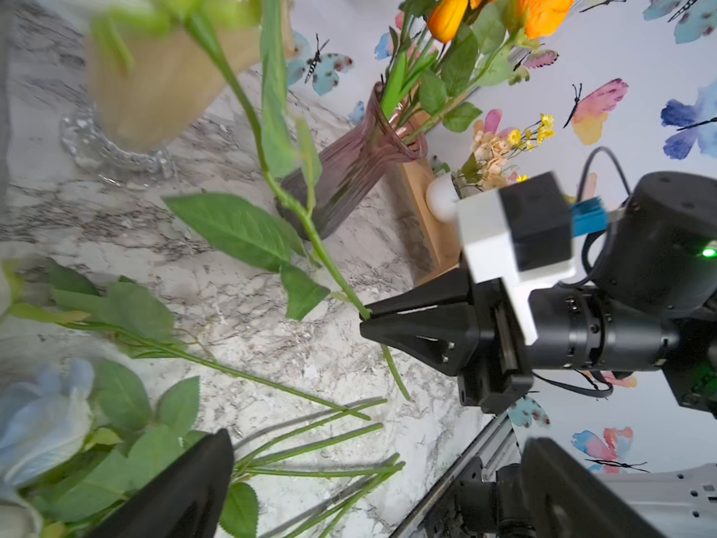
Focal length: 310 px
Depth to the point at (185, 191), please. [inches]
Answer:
about 15.2 inches
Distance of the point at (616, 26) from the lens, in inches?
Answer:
about 24.5 inches
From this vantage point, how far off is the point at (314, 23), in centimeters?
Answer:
about 53.7 centimeters
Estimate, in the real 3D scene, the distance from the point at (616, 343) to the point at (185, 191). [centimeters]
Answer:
about 43.1 centimeters
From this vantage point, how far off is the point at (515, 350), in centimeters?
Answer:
about 17.0 centimeters
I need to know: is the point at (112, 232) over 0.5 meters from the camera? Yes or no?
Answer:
no
